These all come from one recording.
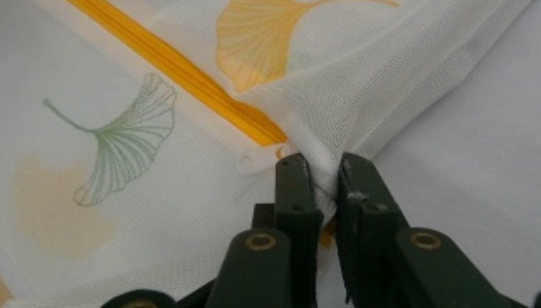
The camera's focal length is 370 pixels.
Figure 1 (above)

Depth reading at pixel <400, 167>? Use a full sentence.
Looking through the camera, pixel <400, 167> is about 11.7 cm away.

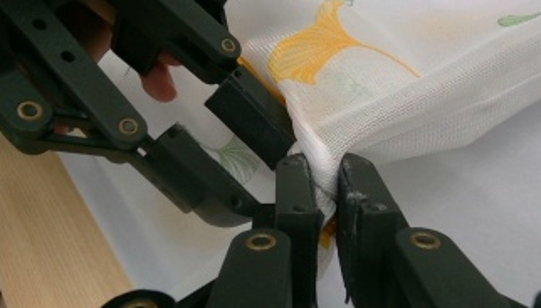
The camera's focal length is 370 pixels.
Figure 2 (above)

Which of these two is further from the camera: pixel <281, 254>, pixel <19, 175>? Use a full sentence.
Comparing pixel <281, 254> with pixel <19, 175>, the object at greater depth is pixel <19, 175>.

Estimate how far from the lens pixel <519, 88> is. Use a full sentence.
From the lens, pixel <519, 88> is about 12.8 cm away.

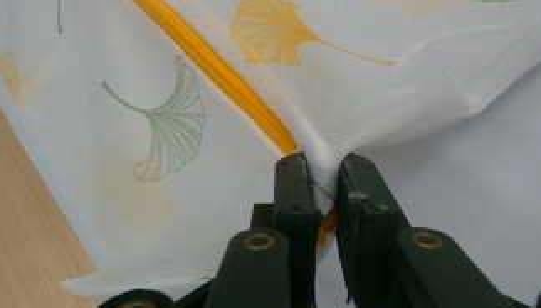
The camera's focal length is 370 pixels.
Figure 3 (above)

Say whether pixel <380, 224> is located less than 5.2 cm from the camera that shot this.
no

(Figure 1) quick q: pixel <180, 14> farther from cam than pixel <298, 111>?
yes

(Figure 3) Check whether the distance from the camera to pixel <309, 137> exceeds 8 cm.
yes

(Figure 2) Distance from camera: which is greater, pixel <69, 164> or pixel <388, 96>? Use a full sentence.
Of the two, pixel <69, 164> and pixel <388, 96>, the farther is pixel <69, 164>.

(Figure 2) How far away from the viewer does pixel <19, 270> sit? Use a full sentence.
The camera depth at pixel <19, 270> is 21.4 cm.

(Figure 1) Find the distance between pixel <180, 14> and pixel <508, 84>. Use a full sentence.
Pixel <180, 14> and pixel <508, 84> sit about 13.2 cm from each other.

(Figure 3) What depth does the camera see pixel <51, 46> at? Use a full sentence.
The distance from the camera to pixel <51, 46> is 24.2 cm.

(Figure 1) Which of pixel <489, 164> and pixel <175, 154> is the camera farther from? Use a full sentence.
Comparing pixel <489, 164> with pixel <175, 154>, the object at greater depth is pixel <175, 154>.

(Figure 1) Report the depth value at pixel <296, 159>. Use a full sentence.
The distance between the lens and pixel <296, 159> is 9.9 cm.

